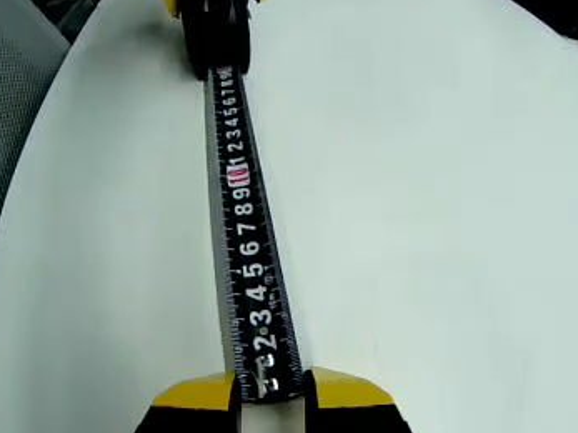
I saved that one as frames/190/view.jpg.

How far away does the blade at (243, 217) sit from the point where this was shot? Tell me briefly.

About 15.5 centimeters.

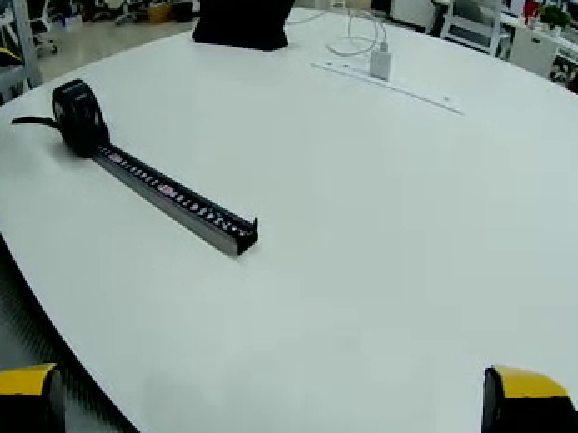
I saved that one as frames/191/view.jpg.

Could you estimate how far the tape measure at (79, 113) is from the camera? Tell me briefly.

Depth: 34.4 centimeters.

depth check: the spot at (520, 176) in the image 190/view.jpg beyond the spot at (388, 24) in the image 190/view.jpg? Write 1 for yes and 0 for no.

0

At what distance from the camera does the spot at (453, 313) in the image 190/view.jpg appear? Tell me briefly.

About 14.0 centimeters from the camera.

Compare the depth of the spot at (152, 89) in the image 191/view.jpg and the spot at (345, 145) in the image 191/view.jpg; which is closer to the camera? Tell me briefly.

The spot at (345, 145) in the image 191/view.jpg is the nearer one.

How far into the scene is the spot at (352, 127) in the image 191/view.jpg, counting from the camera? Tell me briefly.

Somewhere near 45.1 centimeters.

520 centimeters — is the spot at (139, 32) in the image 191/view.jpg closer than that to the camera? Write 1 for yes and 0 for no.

1

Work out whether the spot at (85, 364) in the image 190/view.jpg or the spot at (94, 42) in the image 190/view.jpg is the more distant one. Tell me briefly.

I'd go with the spot at (94, 42) in the image 190/view.jpg.

